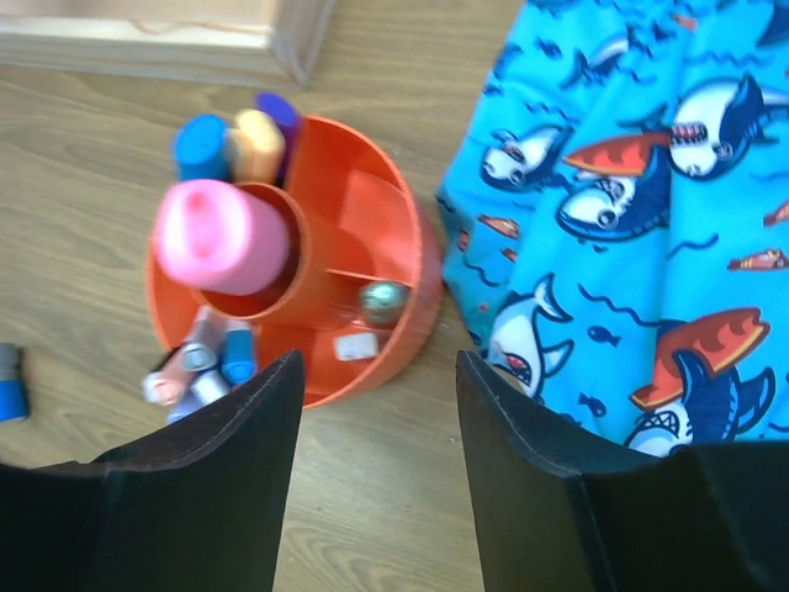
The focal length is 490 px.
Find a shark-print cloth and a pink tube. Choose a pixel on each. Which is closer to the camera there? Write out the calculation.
Shark-print cloth: pixel (612, 196), depth ≈ 24.9 cm
Pink tube: pixel (220, 239), depth ≈ 17.9 cm
Comparison: 17.9 < 24.9
Closer to the camera: pink tube
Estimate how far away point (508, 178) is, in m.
0.287
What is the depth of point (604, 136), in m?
0.262
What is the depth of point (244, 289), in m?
0.201
